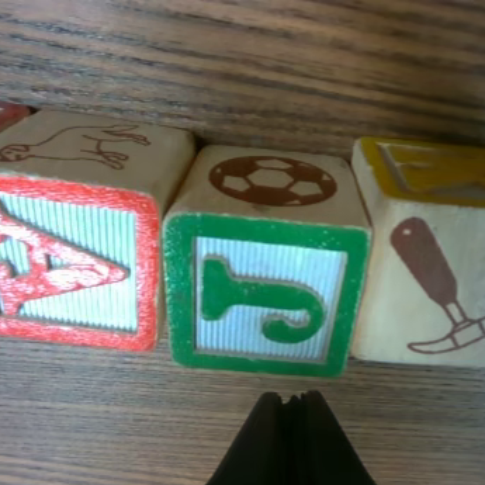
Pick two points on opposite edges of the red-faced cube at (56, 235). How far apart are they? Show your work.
True span ≈ 4.0 cm
Endpoints: (43, 338), (73, 114)
Apparent span = sqrt((73 - 43)^2 + (338 - 114)^2) = 226 px
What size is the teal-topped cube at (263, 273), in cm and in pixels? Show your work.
True span ≈ 4.0 cm
Endpoints: (255, 371), (274, 151)
Apparent span = sqrt((274 - 255)^2 + (371 - 151)^2) = 221 px
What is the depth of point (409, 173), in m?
0.071
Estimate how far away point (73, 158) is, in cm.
6.7
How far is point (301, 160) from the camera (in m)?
0.085
